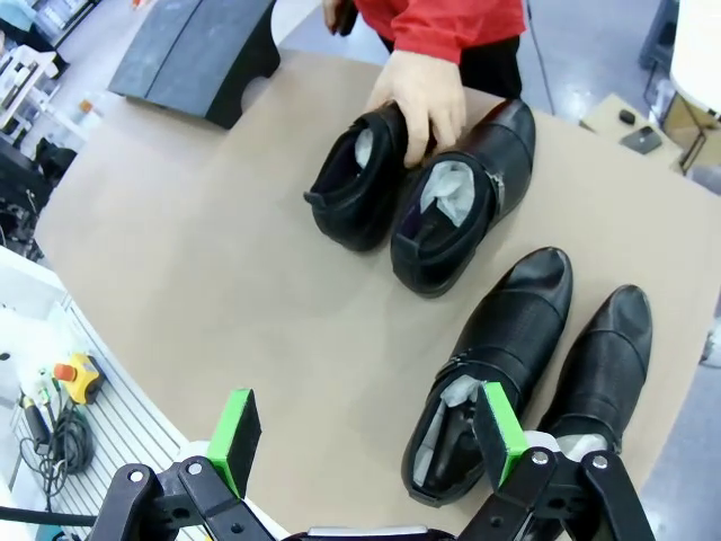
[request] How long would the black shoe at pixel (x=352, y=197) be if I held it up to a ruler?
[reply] ~14.6 centimetres
